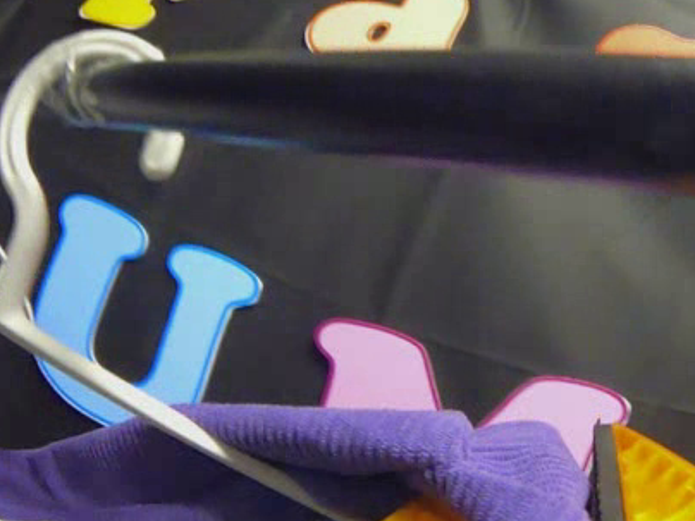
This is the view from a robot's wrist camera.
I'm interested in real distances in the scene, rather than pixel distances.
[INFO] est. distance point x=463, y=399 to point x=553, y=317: 0.143 meters
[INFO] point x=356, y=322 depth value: 0.615 meters
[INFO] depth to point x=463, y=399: 0.568 meters
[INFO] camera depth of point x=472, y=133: 0.059 meters
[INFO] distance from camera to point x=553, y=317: 0.573 meters
